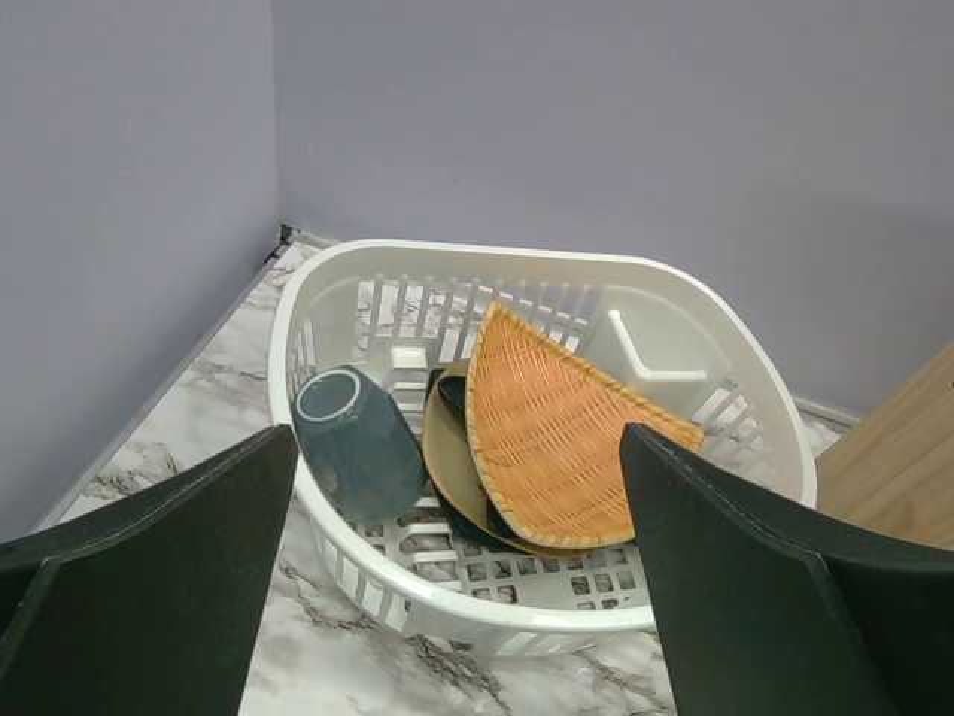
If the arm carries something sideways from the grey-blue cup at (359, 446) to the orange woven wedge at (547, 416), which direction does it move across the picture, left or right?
right
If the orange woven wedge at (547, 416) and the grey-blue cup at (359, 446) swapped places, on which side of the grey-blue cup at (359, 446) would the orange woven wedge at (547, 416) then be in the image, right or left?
left
